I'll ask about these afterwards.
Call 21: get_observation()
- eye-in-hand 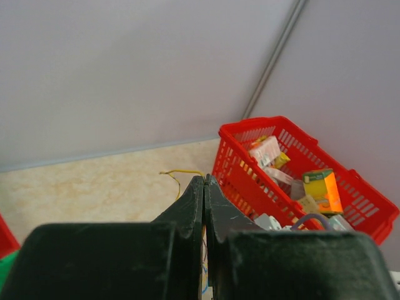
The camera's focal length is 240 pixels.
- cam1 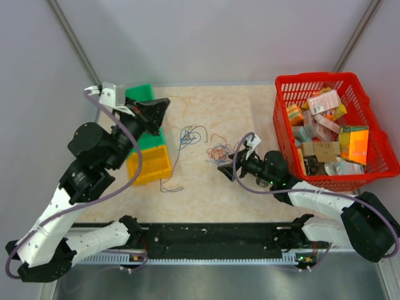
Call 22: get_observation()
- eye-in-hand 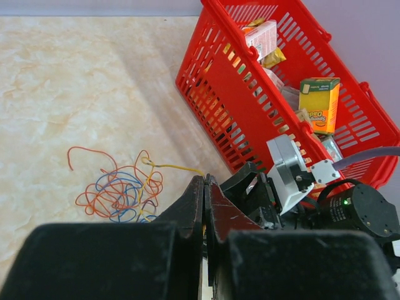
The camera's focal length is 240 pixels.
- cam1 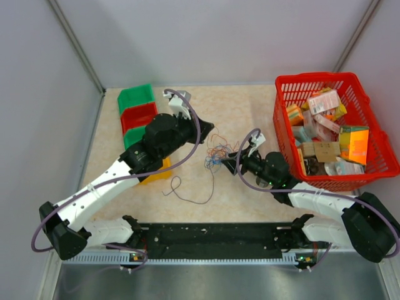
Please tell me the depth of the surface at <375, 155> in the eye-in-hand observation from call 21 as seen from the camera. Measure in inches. roughly 28 in
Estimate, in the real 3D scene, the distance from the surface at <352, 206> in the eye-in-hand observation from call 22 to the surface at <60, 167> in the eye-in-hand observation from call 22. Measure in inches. roughly 17 in
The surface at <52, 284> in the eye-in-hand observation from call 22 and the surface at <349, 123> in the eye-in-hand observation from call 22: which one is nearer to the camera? the surface at <52, 284> in the eye-in-hand observation from call 22
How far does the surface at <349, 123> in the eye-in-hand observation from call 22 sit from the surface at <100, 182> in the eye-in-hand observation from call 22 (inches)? roughly 23 in
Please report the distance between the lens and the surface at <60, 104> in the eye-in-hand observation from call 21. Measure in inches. roughly 25 in
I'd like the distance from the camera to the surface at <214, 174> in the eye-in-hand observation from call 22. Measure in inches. roughly 22 in
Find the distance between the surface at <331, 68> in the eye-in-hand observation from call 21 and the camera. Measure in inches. roughly 30 in
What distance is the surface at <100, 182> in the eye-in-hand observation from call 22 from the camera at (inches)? roughly 17 in
